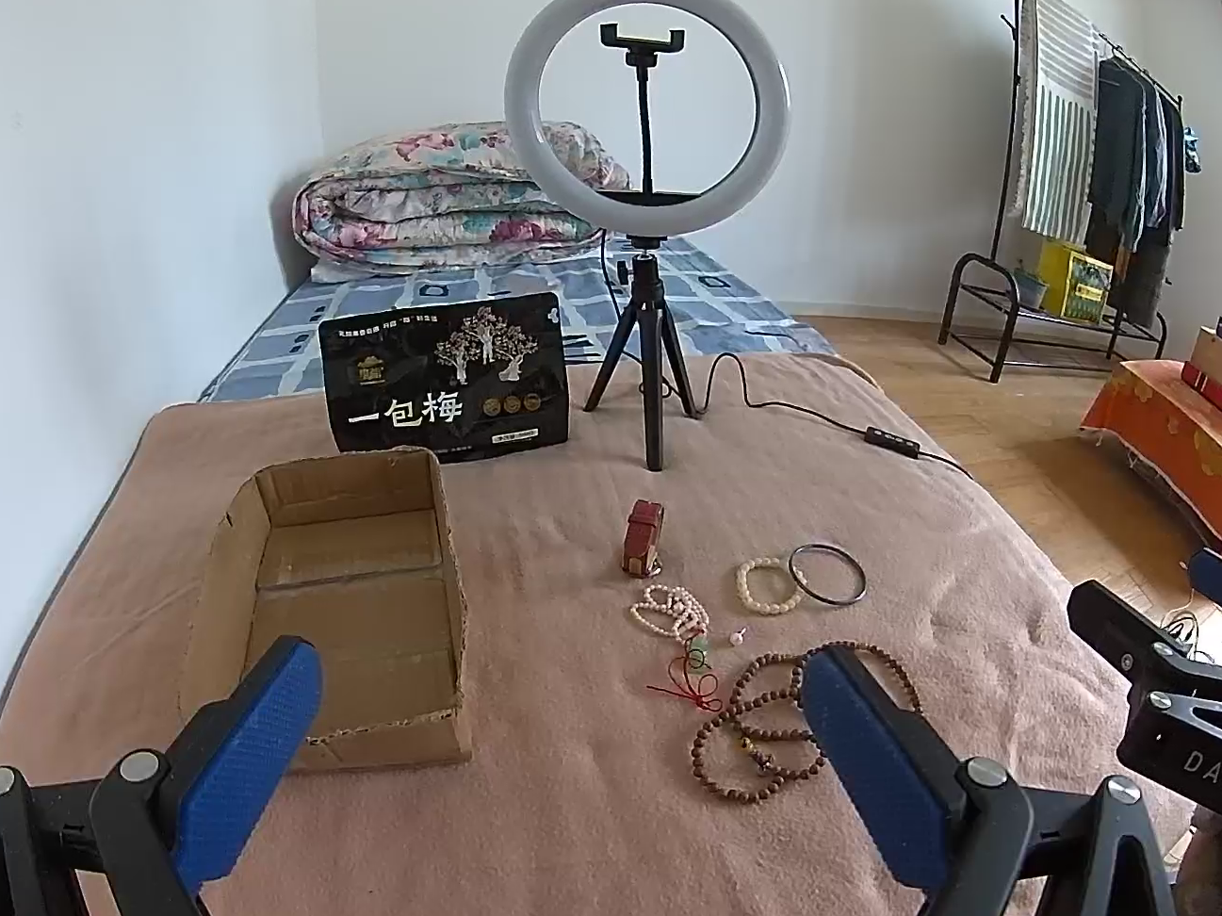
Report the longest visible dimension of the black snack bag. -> 0.235 m.
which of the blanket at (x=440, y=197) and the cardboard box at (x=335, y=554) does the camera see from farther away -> The blanket.
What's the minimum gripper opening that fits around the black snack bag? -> 0.154 m.
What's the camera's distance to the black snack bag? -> 0.557 m.
